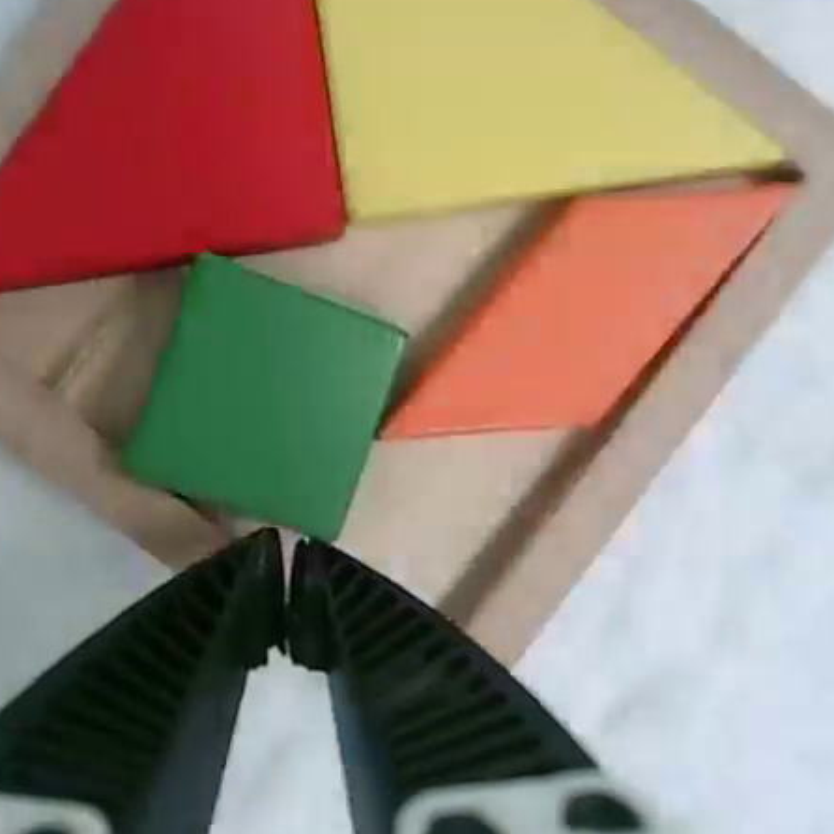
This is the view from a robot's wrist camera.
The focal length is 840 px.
<question>The green square — how wide is it in reality?
Options: 3.6 cm | 7.9 cm</question>
<answer>3.6 cm</answer>
<question>Guess how far the green square is from the lens.
Options: 22.6 cm | 13.4 cm</question>
<answer>13.4 cm</answer>
<question>Taking depth into account, what's the distance between the green square at (266, 397) and the orange parallelogram at (582, 305)?
Options: 3.3 cm | 5.2 cm</question>
<answer>5.2 cm</answer>
<question>Can you tell how far the orange parallelogram is from the camera?
Options: 8.2 cm | 5.0 cm | 13.3 cm | 3.1 cm</question>
<answer>13.3 cm</answer>
